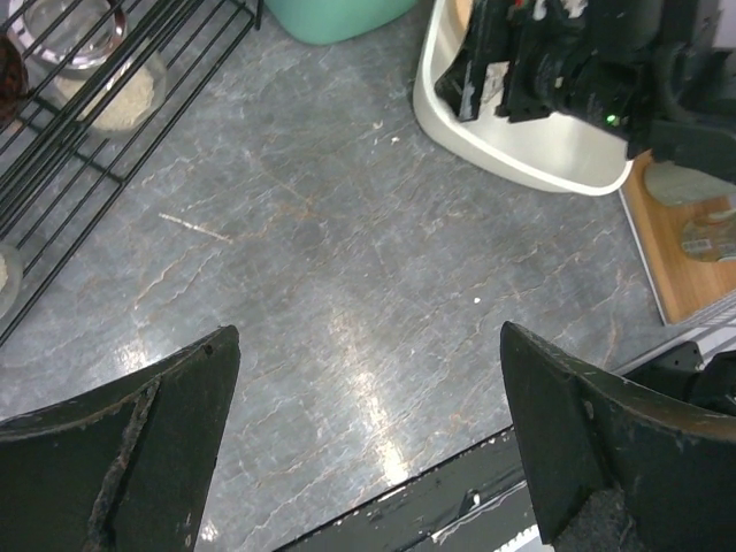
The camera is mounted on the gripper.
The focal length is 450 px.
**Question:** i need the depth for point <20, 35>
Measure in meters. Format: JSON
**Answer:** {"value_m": 0.280}

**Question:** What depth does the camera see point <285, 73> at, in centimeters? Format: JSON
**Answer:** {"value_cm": 46.5}

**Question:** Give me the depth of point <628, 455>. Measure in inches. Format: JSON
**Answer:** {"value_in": 2.9}

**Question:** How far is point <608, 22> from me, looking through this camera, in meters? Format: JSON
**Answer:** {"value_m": 0.276}

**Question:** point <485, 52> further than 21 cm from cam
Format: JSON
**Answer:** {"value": true}

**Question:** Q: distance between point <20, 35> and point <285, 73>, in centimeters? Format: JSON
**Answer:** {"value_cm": 23.4}

